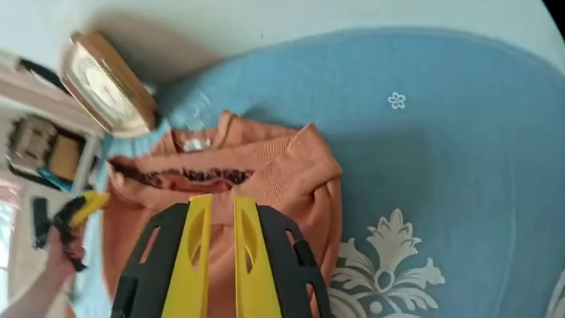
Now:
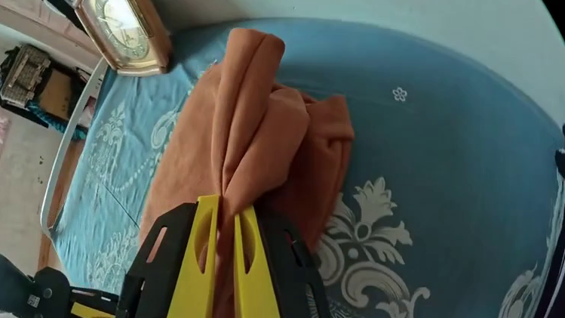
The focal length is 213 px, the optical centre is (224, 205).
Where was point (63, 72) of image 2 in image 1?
[70, 138]
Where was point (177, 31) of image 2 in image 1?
[159, 86]
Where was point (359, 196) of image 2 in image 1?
[374, 238]
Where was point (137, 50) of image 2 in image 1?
[125, 112]
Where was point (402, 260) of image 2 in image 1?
[434, 303]
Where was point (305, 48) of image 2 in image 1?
[283, 77]
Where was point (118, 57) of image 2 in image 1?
[110, 120]
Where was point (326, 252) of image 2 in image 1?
[343, 311]
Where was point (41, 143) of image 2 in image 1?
[57, 207]
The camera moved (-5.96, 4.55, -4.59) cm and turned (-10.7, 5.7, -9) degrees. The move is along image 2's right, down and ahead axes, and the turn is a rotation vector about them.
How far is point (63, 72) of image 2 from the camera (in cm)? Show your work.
In image 1: (70, 138)
Lens distortion: too large to triangulate
Depth ≈ 209.4 cm
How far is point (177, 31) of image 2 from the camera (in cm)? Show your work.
In image 1: (159, 86)
Lens distortion: too large to triangulate
Depth ≈ 76.1 cm
